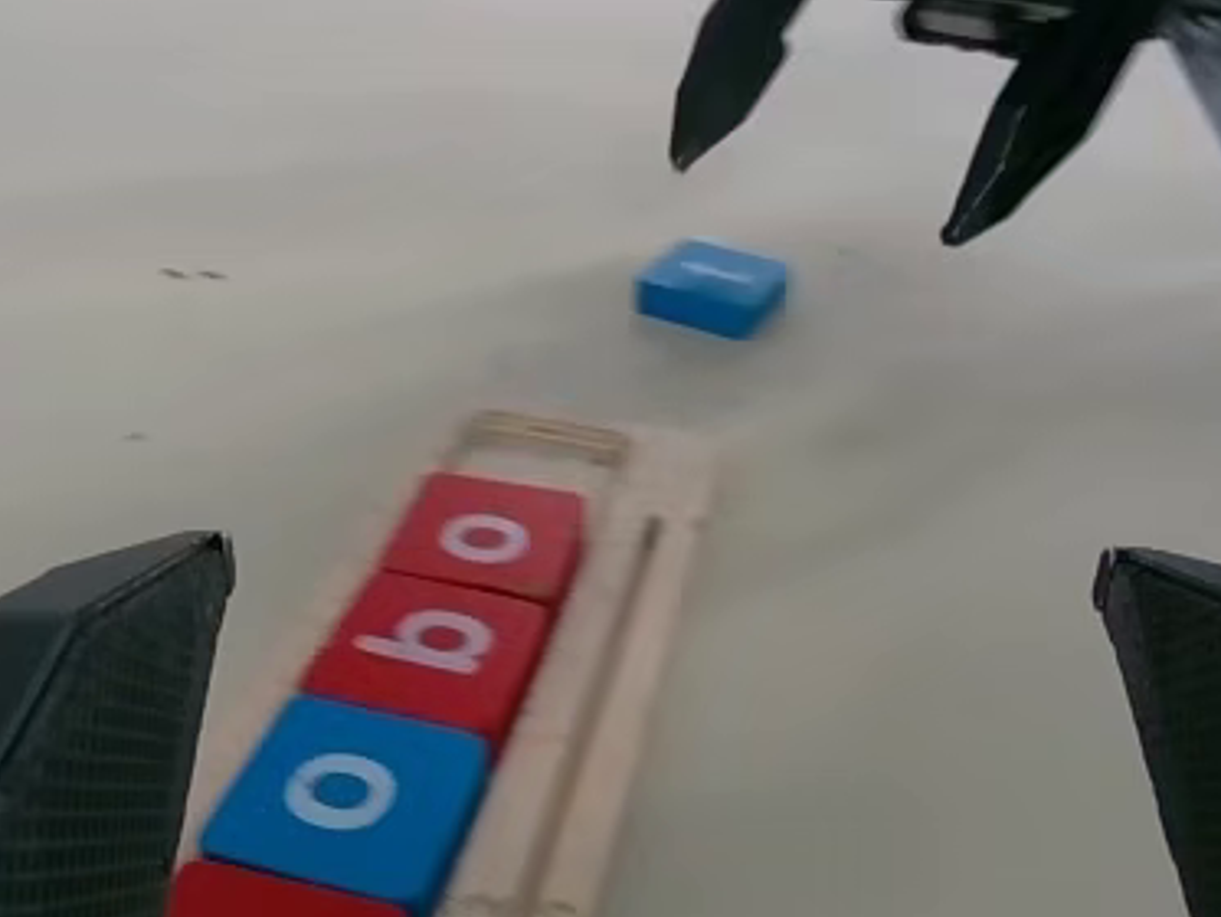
### Quick check: width of the blue block at (x=355, y=800)? Answer in inches.
1.3

